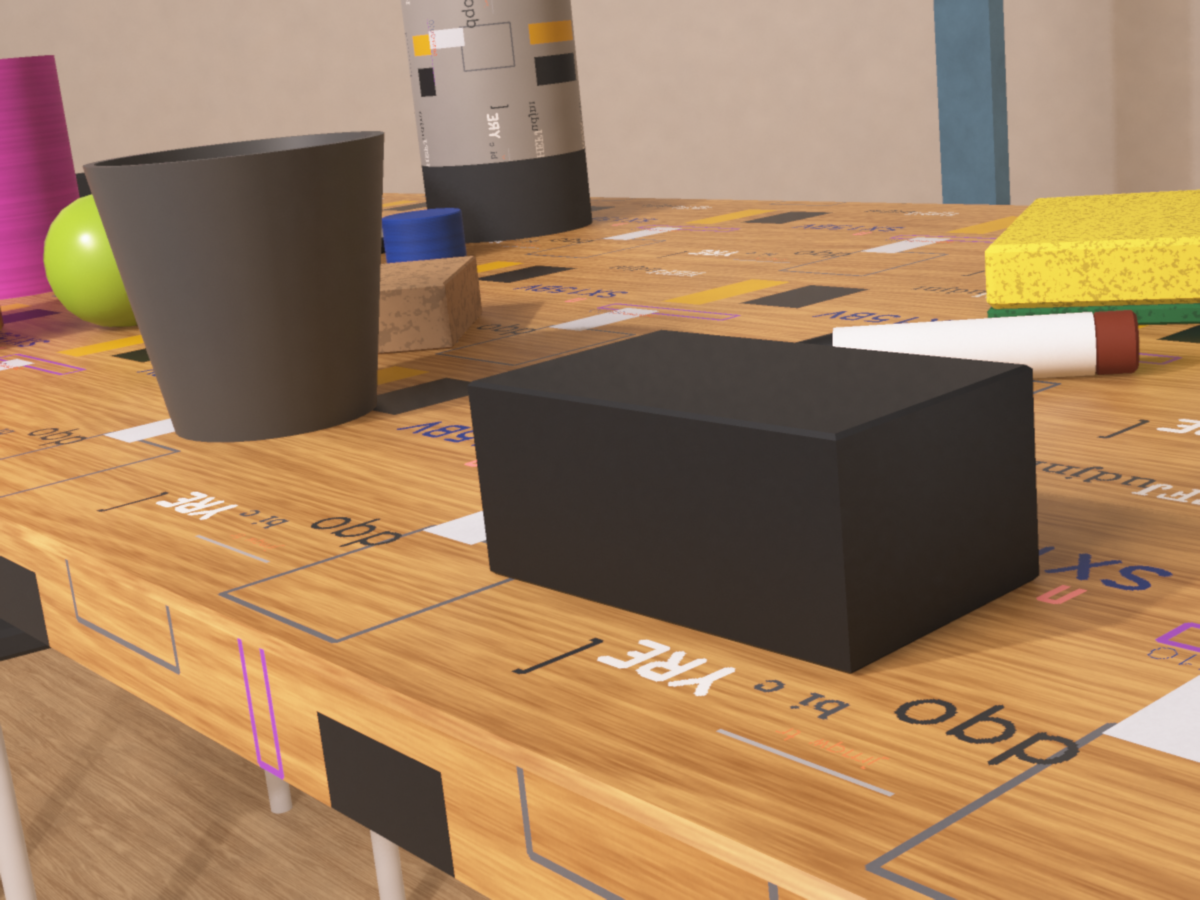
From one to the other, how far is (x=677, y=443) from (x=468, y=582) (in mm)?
65

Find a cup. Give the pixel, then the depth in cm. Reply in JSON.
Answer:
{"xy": [253, 278], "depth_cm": 43.1}

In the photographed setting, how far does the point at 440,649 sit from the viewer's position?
0.919 feet

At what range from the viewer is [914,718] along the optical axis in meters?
0.23

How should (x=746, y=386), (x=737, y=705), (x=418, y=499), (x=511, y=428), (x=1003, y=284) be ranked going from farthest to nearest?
(x=1003, y=284) → (x=418, y=499) → (x=511, y=428) → (x=746, y=386) → (x=737, y=705)

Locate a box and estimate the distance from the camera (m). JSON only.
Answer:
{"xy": [764, 487], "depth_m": 0.255}

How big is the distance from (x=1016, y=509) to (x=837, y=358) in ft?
0.14

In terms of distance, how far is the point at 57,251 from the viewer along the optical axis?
652mm

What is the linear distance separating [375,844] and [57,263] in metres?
1.25

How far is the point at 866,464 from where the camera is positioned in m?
0.25

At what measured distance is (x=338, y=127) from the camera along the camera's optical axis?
3.32m

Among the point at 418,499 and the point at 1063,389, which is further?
the point at 1063,389

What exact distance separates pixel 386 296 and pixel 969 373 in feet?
1.03

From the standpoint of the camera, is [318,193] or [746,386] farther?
[318,193]

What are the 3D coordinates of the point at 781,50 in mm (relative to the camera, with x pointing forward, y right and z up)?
(3062, 342, 752)

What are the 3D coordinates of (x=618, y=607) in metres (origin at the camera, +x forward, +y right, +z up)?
(0.290, 0.003, -0.028)

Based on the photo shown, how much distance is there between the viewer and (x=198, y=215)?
1.390 feet

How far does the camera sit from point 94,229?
0.65 meters

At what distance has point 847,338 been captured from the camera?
432 millimetres
